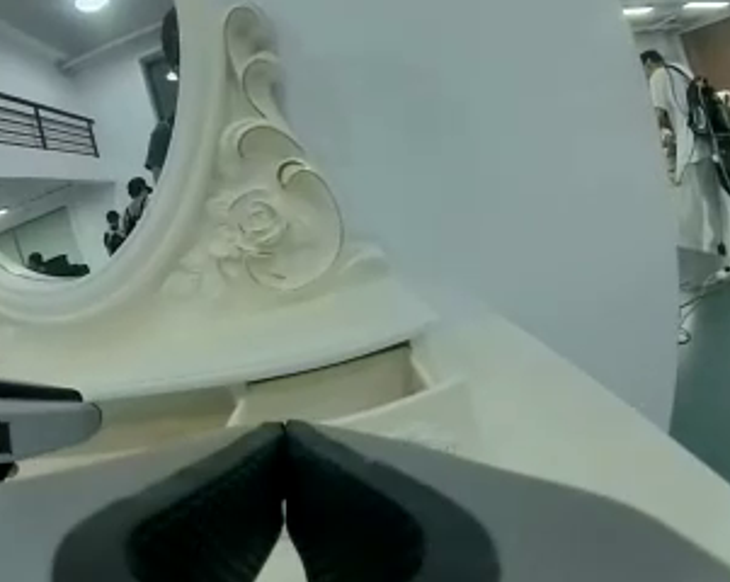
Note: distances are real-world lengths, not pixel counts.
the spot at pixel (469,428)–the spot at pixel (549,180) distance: 34.3 centimeters
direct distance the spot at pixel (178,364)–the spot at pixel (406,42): 41.8 centimeters
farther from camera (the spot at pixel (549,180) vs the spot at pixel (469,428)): the spot at pixel (549,180)
